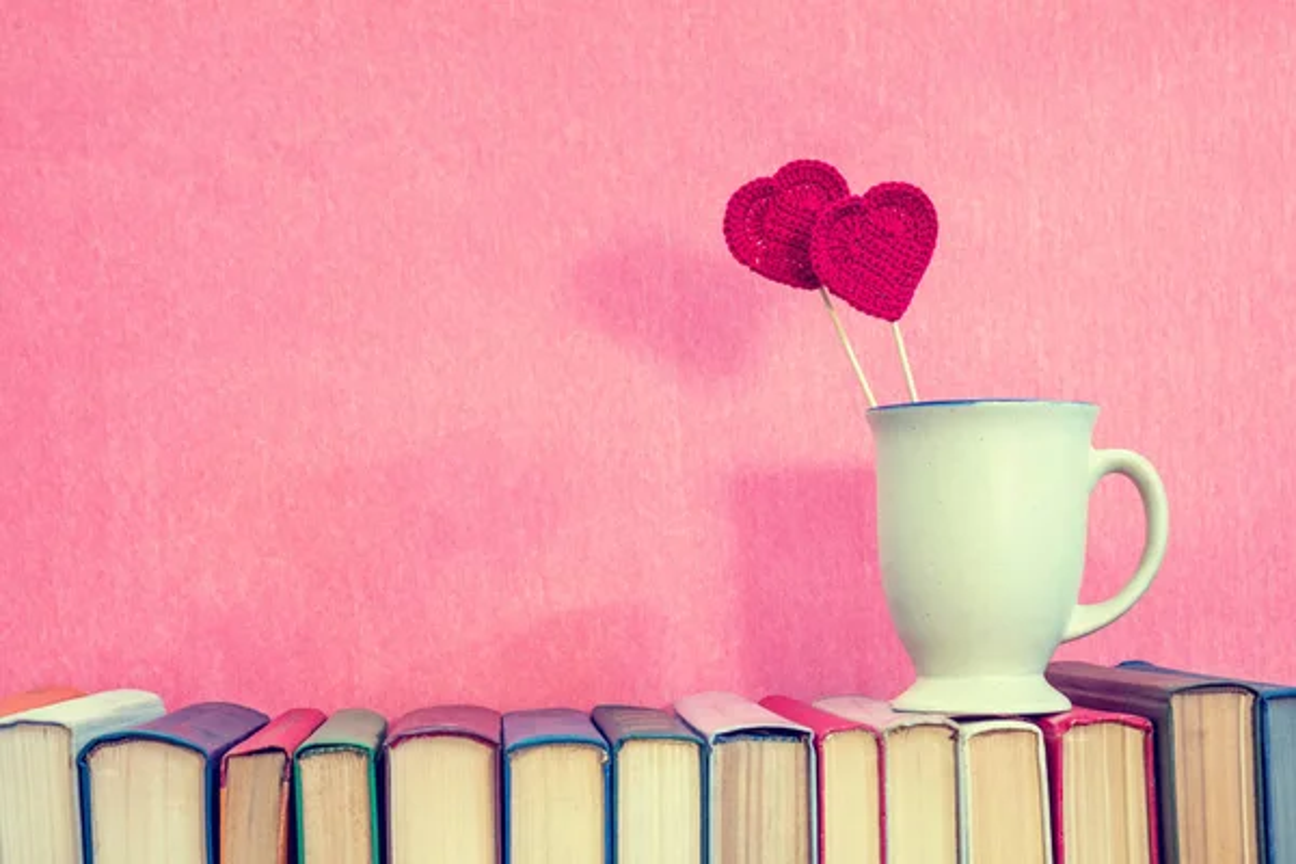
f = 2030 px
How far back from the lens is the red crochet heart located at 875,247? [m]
0.804 m.
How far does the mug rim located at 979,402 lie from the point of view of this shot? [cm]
76.6 cm.
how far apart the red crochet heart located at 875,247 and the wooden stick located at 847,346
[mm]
42 mm.
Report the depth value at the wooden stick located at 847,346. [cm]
81.5 cm.
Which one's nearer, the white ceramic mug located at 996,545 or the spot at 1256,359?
The white ceramic mug located at 996,545.
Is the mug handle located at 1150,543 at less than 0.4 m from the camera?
No.
